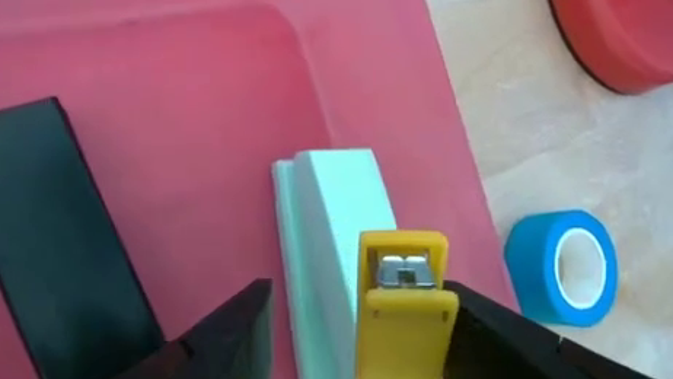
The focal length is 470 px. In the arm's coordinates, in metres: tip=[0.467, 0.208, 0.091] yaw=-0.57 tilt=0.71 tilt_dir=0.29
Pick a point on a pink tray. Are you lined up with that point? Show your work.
Pink tray: at (56, 32)
Spot straight below the gripper: (350, 294)
Offset right in the picture ≈ -0.067 m
Offset up in the picture ≈ 0.093 m
Picture right, in the arm's axes = (cos(yaw), sin(yaw)) = (cos(-0.57), sin(-0.57)) = (0.842, -0.540)
Picture up, in the arm's axes = (-sin(yaw), cos(yaw)) = (0.540, 0.842)
Move = offset right × picture right + offset up × picture up = -0.067 × (0.842, -0.540) + 0.093 × (0.540, 0.842) = (-0.006, 0.114) m
Goal = tip + move = (0.467, 0.208) + (-0.006, 0.114) = (0.461, 0.322) m
Length of the move = √((-0.006)² + 0.114²) = 0.114 m
Lined up (within 0.02 m)? 0.114 ≥ 0.02, so no
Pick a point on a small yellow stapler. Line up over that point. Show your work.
Small yellow stapler: at (399, 308)
Spot straight below the gripper: (350, 294)
Offset right in the picture ≈ -0.003 m
Offset up in the picture ≈ -0.002 m
Picture right, in the arm's axes = (cos(yaw), sin(yaw)) = (cos(-0.57), sin(-0.57)) = (0.842, -0.540)
Picture up, in the arm's axes = (-sin(yaw), cos(yaw)) = (0.540, 0.842)
Move = offset right × picture right + offset up × picture up = -0.003 × (0.842, -0.540) + (-0.002) × (0.540, 0.842) = (-0.004, 0.000) m
Goal = tip + move = (0.467, 0.208) + (-0.004, 0.000) = (0.463, 0.208) m
Length of the move = √((-0.004)² + 0.000²) = 0.004 m
Lined up before moving (within 0.02 m)? 0.004 < 0.02, so yes
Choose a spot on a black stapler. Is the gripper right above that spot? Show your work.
Black stapler: at (48, 236)
Spot straight below the gripper: (350, 294)
Offset right in the picture ≈ -0.063 m
Offset up in the picture ≈ 0.014 m
Picture right, in the arm's axes = (cos(yaw), sin(yaw)) = (cos(-0.57), sin(-0.57)) = (0.842, -0.540)
Picture up, in the arm's axes = (-sin(yaw), cos(yaw)) = (0.540, 0.842)
Move = offset right × picture right + offset up × picture up = -0.063 × (0.842, -0.540) + 0.014 × (0.540, 0.842) = (-0.045, 0.046) m
Goal = tip + move = (0.467, 0.208) + (-0.045, 0.046) = (0.422, 0.254) m
Length of the move = √((-0.045)² + 0.046²) = 0.064 m
Lined up (within 0.02 m)? 0.064 ≥ 0.02, so no
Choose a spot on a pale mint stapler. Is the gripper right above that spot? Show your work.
Pale mint stapler: at (318, 266)
Spot straight below the gripper: (350, 294)
Offset right in the picture ≈ 0.025 m, after correcting for the viewing angle (in raw pixels, the point is left of the landing spot)
Offset up in the picture ≈ 0.010 m
Picture right, in the arm's axes = (cos(yaw), sin(yaw)) = (cos(-0.57), sin(-0.57)) = (0.842, -0.540)
Picture up, in the arm's axes = (-sin(yaw), cos(yaw)) = (0.540, 0.842)
Move = offset right × picture right + offset up × picture up = 0.025 × (0.842, -0.540) + 0.010 × (0.540, 0.842) = (0.026, -0.005) m
Goal = tip + move = (0.467, 0.208) + (0.026, -0.005) = (0.493, 0.203) m
Length of the move = √(0.026² + (-0.005)²) = 0.026 m
Lined up (within 0.02 m)? 0.026 ≥ 0.02, so no
